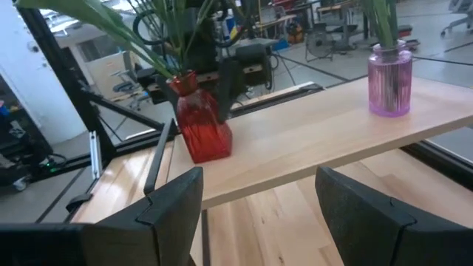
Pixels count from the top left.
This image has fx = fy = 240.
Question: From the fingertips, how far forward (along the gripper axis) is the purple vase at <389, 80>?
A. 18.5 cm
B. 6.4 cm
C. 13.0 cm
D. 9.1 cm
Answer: A

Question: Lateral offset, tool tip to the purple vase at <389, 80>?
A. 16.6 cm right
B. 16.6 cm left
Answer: A

